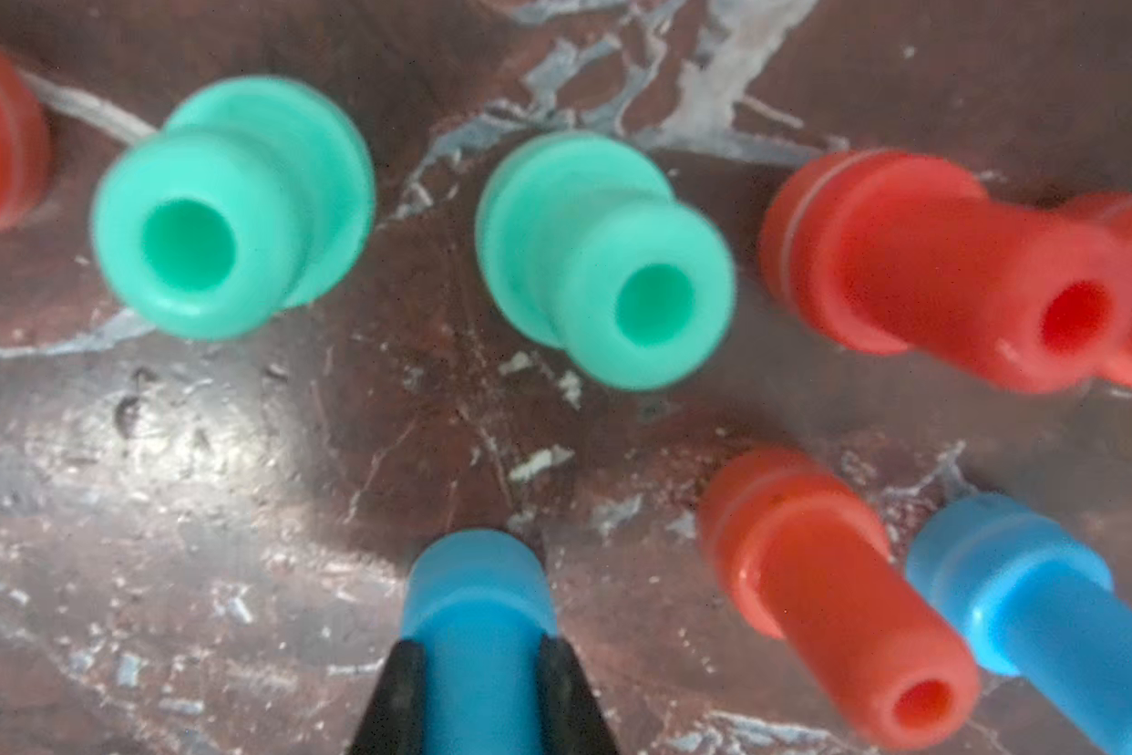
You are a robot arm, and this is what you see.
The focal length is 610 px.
Quick one: is the red cap at [792, 539] under 3 centimetres wide? Reply YES or NO. YES
depth of the red cap at [792, 539]
[cm] Approximately 9.4 centimetres
